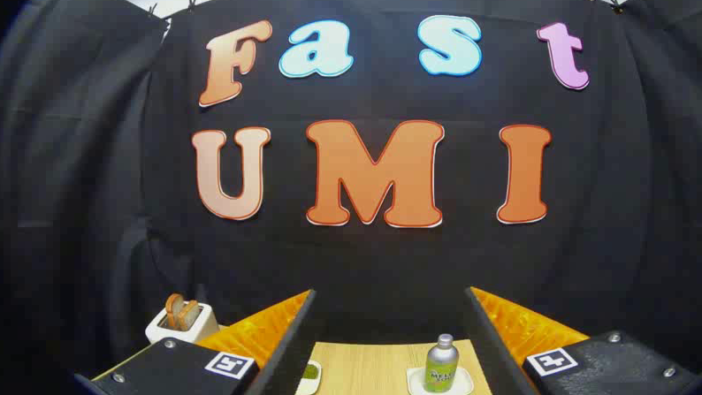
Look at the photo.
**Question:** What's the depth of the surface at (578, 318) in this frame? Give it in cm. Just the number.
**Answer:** 69.5

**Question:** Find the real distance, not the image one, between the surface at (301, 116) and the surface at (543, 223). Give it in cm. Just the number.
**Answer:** 78.1

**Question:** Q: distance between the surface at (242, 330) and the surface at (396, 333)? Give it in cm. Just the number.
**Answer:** 84.0

